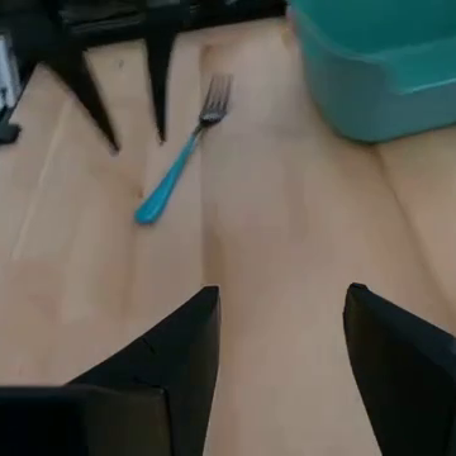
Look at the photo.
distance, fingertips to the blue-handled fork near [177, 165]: 9 in
